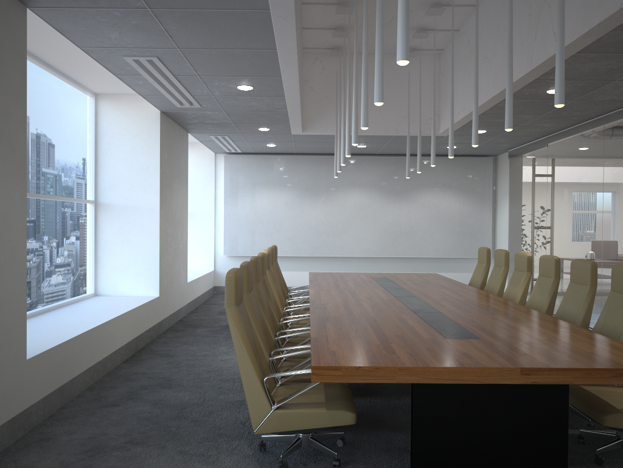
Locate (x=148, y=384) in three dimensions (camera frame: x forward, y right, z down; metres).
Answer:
(5.86, -1.77, 1.63)

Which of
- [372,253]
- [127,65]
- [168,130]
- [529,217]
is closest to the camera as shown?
[127,65]

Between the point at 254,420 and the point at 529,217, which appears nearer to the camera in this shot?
the point at 254,420

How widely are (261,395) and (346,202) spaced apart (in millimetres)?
9746

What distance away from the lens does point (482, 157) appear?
13480 millimetres

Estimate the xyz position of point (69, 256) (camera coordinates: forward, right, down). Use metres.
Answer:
(7.60, -3.41, 0.31)

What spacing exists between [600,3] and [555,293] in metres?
3.16

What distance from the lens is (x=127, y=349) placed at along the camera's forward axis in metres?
6.96

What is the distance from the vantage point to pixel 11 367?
4241mm

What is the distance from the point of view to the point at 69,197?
7.60m

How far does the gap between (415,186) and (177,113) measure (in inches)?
262

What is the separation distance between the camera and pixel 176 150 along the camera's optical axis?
373 inches

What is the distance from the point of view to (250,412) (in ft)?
12.4

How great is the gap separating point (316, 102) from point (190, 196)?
4.70 metres

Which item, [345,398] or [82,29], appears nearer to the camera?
[345,398]

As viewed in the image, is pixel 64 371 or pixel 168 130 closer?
pixel 64 371

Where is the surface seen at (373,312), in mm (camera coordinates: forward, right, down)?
(5235, 599, 764)

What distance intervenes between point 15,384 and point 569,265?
8722 mm

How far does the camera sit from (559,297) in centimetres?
994

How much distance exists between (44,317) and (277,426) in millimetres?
4060

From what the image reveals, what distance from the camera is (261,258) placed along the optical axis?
627cm

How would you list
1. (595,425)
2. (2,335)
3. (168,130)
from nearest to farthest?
1. (2,335)
2. (595,425)
3. (168,130)

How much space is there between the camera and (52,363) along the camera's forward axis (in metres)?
4.92
